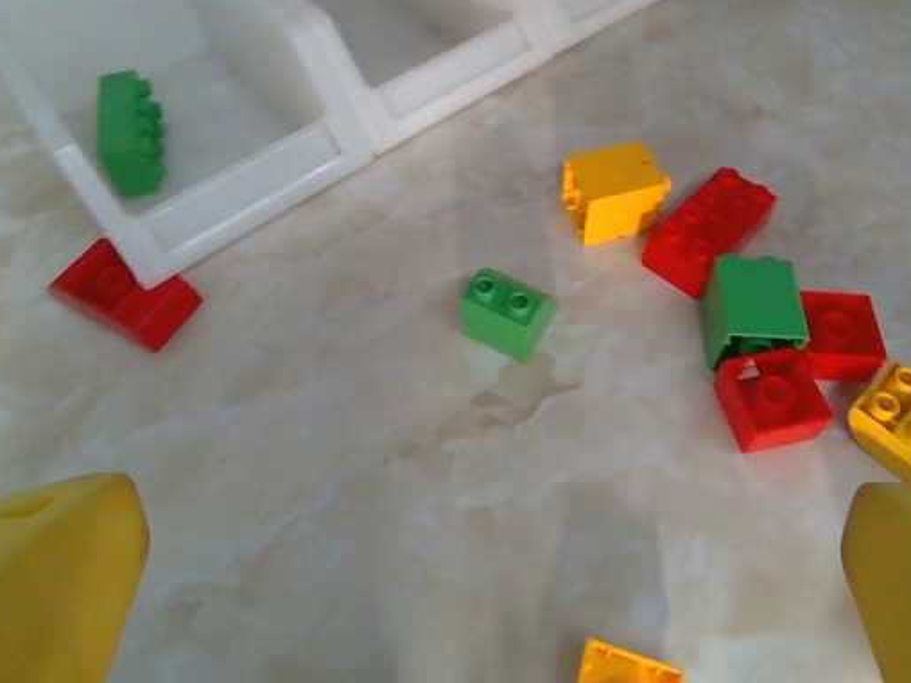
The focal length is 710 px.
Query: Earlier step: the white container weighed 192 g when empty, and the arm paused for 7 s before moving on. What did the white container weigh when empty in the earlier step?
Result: It weighed 192 g when empty.
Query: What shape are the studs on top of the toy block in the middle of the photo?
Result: Round, like short cylinders
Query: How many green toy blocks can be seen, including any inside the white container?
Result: There are three green toy blocks.
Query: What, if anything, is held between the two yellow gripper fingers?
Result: The gripper is not holding anything.
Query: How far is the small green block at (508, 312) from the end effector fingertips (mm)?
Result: About 191 millimetres
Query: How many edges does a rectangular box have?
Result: Twelve edges
